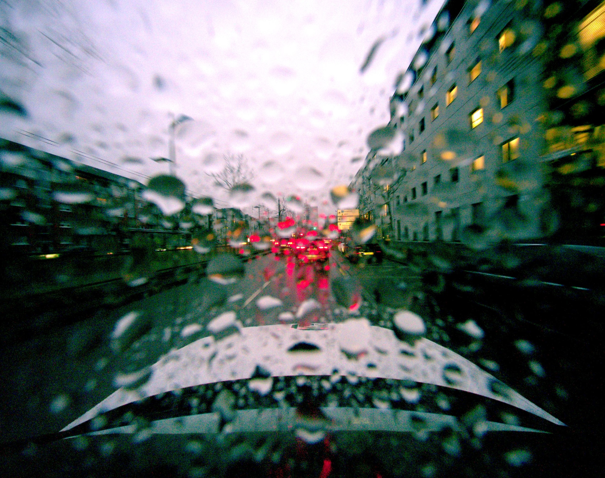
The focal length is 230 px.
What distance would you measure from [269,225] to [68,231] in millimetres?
34728

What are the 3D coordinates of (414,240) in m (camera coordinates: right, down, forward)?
(13.41, 0.30, 28.14)

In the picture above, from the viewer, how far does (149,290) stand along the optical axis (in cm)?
651

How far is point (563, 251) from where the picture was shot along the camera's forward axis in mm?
2202

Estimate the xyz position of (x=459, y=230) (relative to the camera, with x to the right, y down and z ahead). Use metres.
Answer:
(13.23, -0.57, 19.64)

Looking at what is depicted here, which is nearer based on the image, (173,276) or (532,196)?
(173,276)

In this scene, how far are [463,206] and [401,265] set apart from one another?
12.2 meters

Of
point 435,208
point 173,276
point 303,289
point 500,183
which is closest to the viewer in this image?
point 173,276

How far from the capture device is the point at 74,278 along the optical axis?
5207 millimetres

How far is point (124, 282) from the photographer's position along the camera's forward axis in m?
6.45

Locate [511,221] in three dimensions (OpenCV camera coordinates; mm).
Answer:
(13342, -1016, 14761)

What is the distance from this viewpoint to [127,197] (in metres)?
49.2

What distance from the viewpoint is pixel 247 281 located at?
820cm

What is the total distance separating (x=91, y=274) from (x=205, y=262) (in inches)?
246

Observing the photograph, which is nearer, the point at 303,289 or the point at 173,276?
the point at 173,276

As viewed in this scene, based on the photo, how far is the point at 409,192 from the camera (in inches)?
1141

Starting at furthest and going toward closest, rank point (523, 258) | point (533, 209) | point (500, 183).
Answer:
1. point (500, 183)
2. point (533, 209)
3. point (523, 258)

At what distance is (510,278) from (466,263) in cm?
77

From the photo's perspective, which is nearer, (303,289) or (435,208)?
(303,289)

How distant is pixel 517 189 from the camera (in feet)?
43.8

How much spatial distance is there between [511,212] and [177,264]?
1947 centimetres

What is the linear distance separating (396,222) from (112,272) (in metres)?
33.6

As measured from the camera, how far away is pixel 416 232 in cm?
2801
